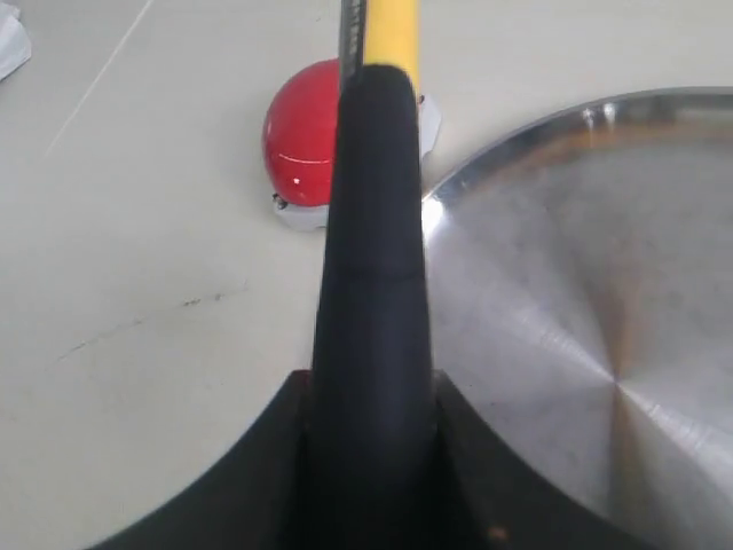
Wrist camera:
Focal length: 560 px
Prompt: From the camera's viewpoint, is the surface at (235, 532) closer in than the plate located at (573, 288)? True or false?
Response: True.

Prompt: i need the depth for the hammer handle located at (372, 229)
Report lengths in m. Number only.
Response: 0.101

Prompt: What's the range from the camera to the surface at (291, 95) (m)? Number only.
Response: 0.313

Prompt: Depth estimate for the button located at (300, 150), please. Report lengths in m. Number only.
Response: 0.306

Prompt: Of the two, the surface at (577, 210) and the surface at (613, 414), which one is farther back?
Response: surface at (577, 210)

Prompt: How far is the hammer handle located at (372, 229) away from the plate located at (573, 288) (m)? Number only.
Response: 0.180

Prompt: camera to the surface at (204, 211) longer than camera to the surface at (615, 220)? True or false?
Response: True.

